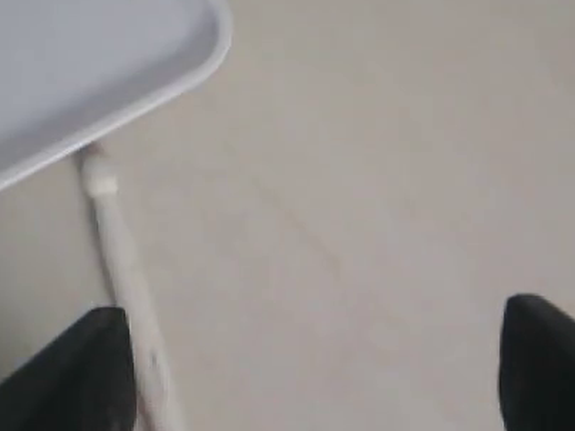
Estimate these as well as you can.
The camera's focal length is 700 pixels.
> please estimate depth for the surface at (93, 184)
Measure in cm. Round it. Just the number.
31
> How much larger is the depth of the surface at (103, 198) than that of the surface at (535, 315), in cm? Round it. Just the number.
20
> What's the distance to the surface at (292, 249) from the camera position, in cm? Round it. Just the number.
31
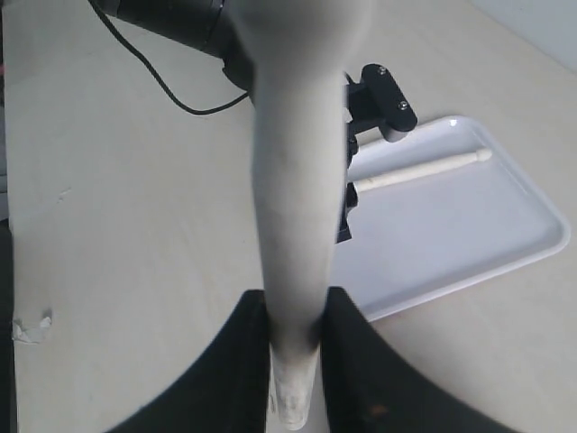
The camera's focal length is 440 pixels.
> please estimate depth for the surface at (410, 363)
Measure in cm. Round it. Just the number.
38
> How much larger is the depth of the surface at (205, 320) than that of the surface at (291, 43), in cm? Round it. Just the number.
37
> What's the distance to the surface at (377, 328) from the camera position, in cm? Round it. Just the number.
40
